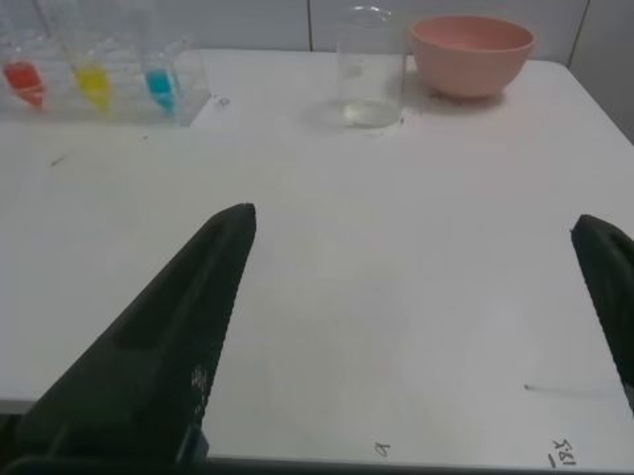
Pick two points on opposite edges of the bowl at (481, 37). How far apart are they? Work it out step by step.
Actual span: about 12.7 cm
Edges: (415, 57), (527, 57)
Span in pixels = 527 - 415 = 112 px
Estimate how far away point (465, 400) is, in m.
0.237
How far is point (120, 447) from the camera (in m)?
0.062
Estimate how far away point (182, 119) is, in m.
0.469
